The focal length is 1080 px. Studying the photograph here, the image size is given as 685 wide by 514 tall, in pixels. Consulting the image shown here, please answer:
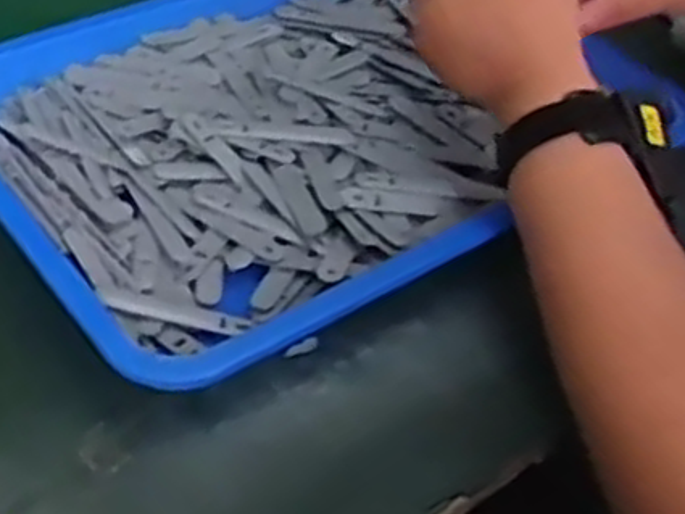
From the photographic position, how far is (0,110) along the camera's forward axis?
0.705 m

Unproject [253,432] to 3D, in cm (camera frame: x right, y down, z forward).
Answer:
(-4.7, 9.2, 57.2)

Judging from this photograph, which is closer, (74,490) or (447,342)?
(74,490)

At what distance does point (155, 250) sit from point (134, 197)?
0.049 meters

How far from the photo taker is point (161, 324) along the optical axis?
0.594 m

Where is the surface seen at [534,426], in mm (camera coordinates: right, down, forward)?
(103, 91, 611)

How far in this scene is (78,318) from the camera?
1.849 feet

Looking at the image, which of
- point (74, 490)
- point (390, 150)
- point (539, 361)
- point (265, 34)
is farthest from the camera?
point (265, 34)

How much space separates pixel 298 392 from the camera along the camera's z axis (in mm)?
596

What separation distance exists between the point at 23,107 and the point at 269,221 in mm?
193

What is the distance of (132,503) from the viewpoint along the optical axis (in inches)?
20.85

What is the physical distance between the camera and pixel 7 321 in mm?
602

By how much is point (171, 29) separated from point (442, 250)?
279mm

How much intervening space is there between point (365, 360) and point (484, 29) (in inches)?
8.13

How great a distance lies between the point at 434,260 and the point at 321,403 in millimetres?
110

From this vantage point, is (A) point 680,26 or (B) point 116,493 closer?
(B) point 116,493

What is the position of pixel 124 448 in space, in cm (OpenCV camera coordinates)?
(-11.0, 9.7, 54.4)

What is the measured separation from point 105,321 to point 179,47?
0.271 meters

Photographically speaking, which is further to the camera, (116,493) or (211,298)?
(211,298)

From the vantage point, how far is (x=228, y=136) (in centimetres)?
70.1

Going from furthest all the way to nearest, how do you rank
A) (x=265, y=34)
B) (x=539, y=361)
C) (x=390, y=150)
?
(x=265, y=34) > (x=390, y=150) > (x=539, y=361)

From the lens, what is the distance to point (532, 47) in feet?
2.093

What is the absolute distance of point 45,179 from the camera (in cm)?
64.2
